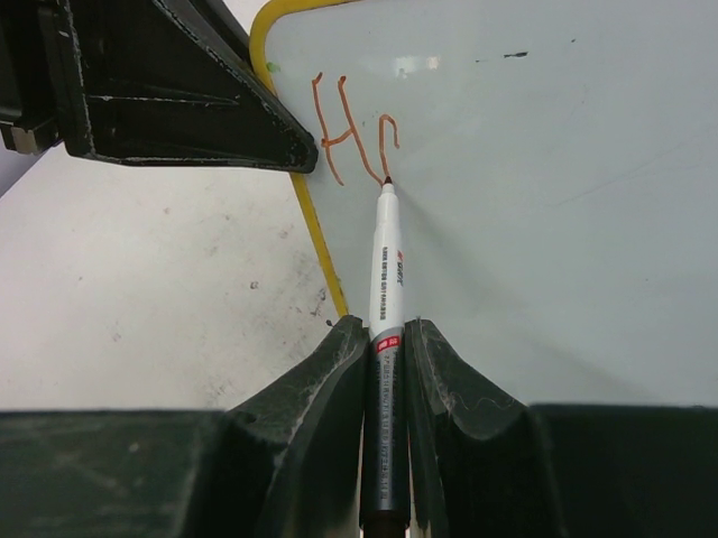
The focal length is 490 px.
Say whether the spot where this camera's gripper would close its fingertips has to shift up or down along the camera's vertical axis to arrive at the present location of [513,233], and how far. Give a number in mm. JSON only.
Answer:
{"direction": "up", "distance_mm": 32}

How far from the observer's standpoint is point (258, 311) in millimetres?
369

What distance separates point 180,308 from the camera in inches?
15.65

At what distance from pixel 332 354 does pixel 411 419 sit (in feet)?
0.07

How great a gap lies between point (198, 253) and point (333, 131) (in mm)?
264

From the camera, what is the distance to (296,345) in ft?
1.13

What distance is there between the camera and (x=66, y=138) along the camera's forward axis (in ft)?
0.57

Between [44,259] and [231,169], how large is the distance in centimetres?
20.7

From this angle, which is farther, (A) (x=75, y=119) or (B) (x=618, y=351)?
(B) (x=618, y=351)

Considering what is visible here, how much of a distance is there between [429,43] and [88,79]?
0.11 meters

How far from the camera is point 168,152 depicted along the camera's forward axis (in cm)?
18.6

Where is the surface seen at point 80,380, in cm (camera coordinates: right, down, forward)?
(-22.1, 8.9, 40.1)

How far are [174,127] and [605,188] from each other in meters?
0.16

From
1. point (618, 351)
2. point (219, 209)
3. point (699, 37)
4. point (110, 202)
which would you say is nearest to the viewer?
point (699, 37)

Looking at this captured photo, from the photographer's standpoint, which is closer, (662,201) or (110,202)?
(662,201)

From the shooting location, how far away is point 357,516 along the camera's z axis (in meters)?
0.10

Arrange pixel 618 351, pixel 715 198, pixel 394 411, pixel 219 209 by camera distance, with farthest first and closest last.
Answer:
pixel 219 209 → pixel 618 351 → pixel 715 198 → pixel 394 411

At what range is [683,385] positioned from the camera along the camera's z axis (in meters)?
0.21

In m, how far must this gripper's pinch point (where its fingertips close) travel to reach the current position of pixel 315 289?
0.21

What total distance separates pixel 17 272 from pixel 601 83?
1.760 ft

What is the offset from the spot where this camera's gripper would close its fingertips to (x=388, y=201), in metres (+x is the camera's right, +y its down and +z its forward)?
(0.003, -0.042, 0.027)

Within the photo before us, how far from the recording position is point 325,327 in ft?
1.12

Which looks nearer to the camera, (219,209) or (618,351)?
(618,351)

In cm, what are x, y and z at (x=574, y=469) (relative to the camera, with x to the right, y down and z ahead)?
(1.3, 1.2, 2.9)

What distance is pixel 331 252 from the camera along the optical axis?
0.735 ft

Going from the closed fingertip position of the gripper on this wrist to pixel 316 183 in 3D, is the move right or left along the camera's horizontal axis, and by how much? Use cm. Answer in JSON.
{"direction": "left", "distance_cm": 2.6}

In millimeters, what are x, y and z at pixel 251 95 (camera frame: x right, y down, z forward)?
(-38, -62, 178)
